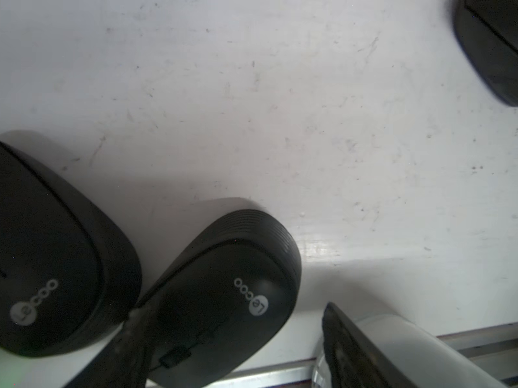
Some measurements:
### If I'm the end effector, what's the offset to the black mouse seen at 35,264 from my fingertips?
8 centimetres to the left / 3 centimetres up / 0 centimetres back.

